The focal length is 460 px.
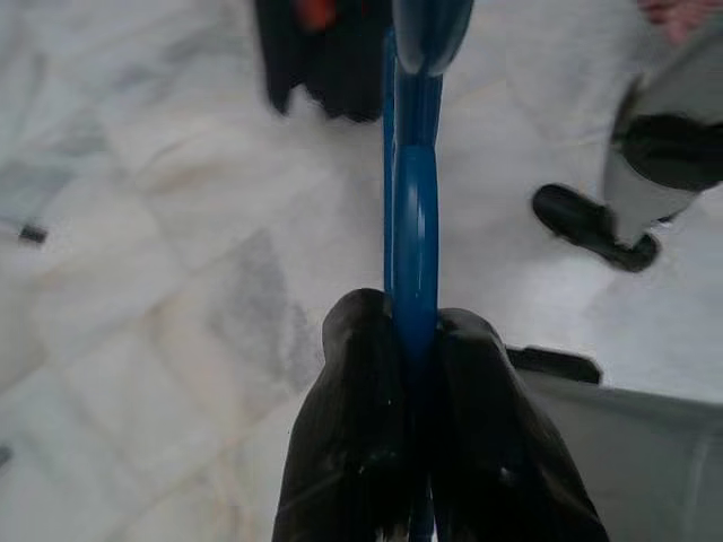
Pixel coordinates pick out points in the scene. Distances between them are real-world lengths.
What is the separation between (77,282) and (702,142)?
0.865m

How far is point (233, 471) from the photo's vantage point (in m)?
0.706

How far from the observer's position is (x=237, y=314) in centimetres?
72.9

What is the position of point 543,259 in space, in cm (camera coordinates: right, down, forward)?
(26.7, -2.4, 68.1)

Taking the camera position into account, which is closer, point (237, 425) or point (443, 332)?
point (443, 332)

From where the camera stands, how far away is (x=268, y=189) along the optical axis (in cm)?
75.3

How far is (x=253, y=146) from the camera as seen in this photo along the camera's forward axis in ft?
2.520

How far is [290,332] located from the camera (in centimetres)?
72.5

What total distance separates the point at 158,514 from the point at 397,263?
2.686 feet

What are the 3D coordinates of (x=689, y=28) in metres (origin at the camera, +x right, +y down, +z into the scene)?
(0.428, -0.327, 0.598)

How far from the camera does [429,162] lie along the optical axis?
8.1cm

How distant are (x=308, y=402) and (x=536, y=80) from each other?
777mm

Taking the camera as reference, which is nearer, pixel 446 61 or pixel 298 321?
pixel 446 61

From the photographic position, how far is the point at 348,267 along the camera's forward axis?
722mm

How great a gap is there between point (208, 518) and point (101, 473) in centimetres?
19.8

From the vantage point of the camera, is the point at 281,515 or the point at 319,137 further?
the point at 319,137

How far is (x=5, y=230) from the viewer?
771 millimetres

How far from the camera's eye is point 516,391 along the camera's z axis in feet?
0.216

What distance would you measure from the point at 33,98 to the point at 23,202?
18.6cm

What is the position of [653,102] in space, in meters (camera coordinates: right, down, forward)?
(0.208, -0.125, 0.326)

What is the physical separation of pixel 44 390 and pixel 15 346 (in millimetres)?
94
